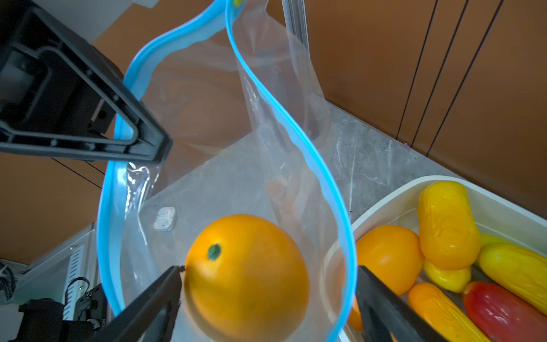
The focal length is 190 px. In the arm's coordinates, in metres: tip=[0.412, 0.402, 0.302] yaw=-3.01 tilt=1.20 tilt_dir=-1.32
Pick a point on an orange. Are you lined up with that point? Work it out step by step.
Orange: at (245, 278)
Going straight down, the gripper lands at: (268, 276)
Error right in the picture ≈ -0.008 m
Error up in the picture ≈ -0.004 m
Picture right, in the arm's axes = (cos(yaw), sin(yaw)) = (cos(-3.01), sin(-3.01)) = (-0.991, -0.131)
Picture up, in the arm's axes = (-sin(yaw), cos(yaw)) = (0.131, -0.991)
Move = error right × picture right + error up × picture up = -0.008 × (-0.991, -0.131) + (-0.004) × (0.131, -0.991) = (0.007, 0.005) m
Target = tip + move = (0.412, 0.402) + (0.007, 0.005) = (0.419, 0.407) m
Distance to move = √(0.007² + 0.005²) = 0.009 m
Lined up (within 0.02 m)? 0.009 < 0.02, so yes
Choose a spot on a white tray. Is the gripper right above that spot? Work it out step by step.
White tray: at (414, 189)
Going straight down, the gripper lands at: (268, 276)
Error right in the picture ≈ 0.182 m
Error up in the picture ≈ 0.152 m
Picture right, in the arm's axes = (cos(yaw), sin(yaw)) = (cos(-3.01), sin(-3.01)) = (-0.991, -0.131)
Picture up, in the arm's axes = (-sin(yaw), cos(yaw)) = (0.131, -0.991)
Move = error right × picture right + error up × picture up = 0.182 × (-0.991, -0.131) + 0.152 × (0.131, -0.991) = (-0.160, -0.174) m
Target = tip + move = (0.412, 0.402) + (-0.160, -0.174) = (0.252, 0.228) m
Distance to move = √((-0.160)² + (-0.174)²) = 0.236 m
Lined up (within 0.02 m)? 0.236 ≥ 0.02, so no
